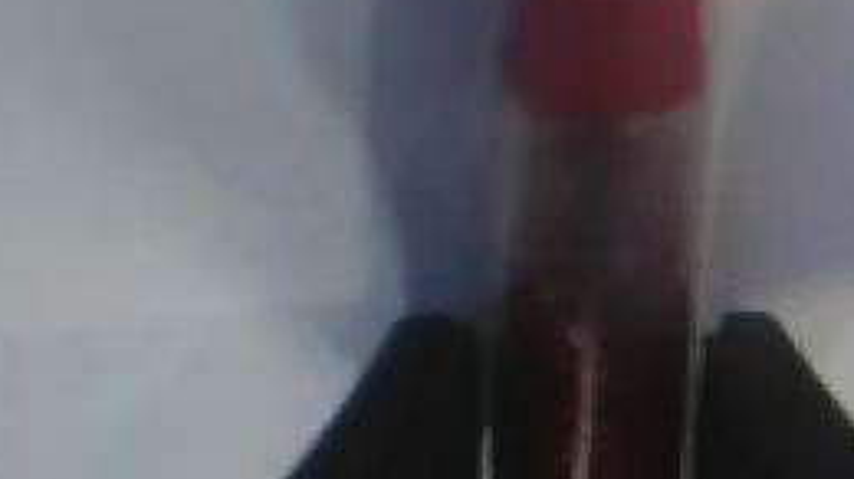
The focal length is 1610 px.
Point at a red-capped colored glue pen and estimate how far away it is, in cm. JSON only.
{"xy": [602, 67], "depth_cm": 10.3}
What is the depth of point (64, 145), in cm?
11.5
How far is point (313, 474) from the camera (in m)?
0.09
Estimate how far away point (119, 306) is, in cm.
11.9
